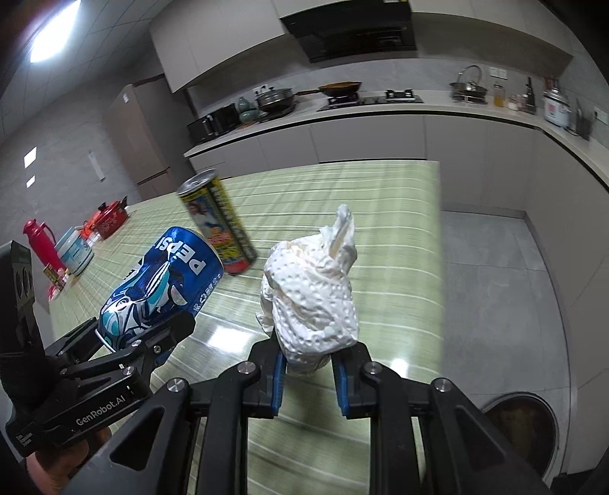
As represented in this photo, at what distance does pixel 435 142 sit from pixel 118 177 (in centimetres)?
315.1

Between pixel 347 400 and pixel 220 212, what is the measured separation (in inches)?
9.00

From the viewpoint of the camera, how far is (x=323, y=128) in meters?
1.38

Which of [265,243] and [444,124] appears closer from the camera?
[265,243]

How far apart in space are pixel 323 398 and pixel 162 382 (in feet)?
0.60

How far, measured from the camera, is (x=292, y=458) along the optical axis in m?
0.13

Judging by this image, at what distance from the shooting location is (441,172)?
1314 millimetres

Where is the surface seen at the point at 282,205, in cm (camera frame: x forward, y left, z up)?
(39.4, 4.2, 10.1)

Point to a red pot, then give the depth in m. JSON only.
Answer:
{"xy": [110, 219], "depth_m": 0.682}

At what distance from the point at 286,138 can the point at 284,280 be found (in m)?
1.71

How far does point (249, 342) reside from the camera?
22.0 cm

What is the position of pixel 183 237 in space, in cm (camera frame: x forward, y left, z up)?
(15.2, 8.9, 1.8)

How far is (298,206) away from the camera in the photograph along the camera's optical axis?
37.6cm

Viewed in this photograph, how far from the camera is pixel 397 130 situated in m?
1.22

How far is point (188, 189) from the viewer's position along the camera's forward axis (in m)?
0.22

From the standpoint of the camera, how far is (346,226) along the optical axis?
9.8 centimetres

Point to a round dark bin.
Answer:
(522,430)

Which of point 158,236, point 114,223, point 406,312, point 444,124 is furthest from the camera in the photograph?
point 444,124

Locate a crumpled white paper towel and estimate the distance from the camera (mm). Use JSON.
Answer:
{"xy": [311, 297], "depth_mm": 81}

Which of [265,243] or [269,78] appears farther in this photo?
[269,78]
